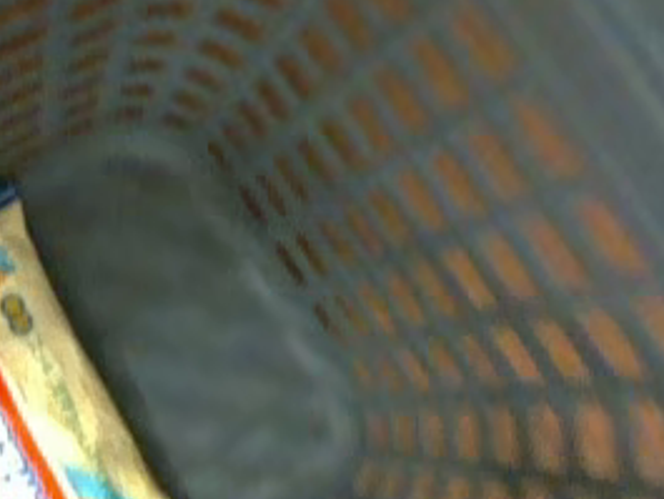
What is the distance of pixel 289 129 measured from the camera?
364 millimetres

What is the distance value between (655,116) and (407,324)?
0.163 metres

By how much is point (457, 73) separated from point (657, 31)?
0.065m

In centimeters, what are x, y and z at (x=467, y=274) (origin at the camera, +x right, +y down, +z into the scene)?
(4.9, 1.0, 32.8)

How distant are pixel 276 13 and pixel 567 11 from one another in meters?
0.115

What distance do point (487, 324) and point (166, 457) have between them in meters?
0.174

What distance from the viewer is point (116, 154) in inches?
17.21

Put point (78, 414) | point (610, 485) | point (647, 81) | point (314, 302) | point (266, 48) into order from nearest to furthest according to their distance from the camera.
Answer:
1. point (647, 81)
2. point (610, 485)
3. point (266, 48)
4. point (78, 414)
5. point (314, 302)

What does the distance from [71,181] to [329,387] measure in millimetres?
176

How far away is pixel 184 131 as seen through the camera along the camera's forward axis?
0.437m

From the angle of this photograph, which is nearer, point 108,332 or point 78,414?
point 78,414

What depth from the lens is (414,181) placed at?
12.72 inches

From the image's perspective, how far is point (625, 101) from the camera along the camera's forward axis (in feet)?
0.795

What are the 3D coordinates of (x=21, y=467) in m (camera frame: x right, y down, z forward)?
(-0.137, 0.098, 0.342)

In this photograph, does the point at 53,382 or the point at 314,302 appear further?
the point at 314,302

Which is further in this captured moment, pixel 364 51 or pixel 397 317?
pixel 397 317

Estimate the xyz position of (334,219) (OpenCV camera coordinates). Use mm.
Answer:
(-1, -13, 377)

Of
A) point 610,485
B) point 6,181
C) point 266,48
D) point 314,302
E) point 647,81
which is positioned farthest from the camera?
point 314,302

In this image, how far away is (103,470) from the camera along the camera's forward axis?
1.178ft

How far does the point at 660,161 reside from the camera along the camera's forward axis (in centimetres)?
24.5

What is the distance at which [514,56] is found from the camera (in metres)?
0.257

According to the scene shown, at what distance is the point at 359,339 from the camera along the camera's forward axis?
41.3 cm

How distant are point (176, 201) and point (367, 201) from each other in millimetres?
137
